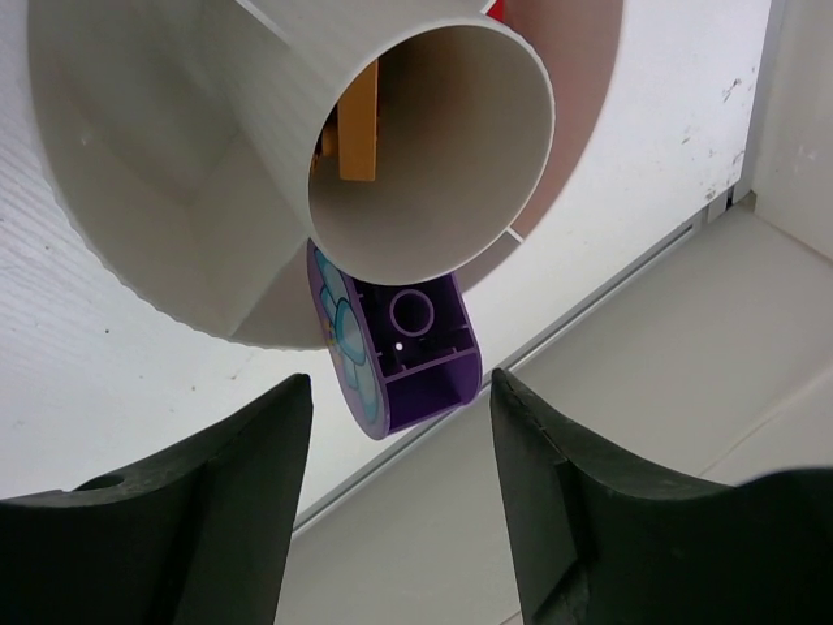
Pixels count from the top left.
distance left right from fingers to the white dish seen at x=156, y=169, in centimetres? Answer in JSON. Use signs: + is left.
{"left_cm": 9.0}
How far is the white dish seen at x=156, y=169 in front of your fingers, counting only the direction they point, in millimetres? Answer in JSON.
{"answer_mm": 79}
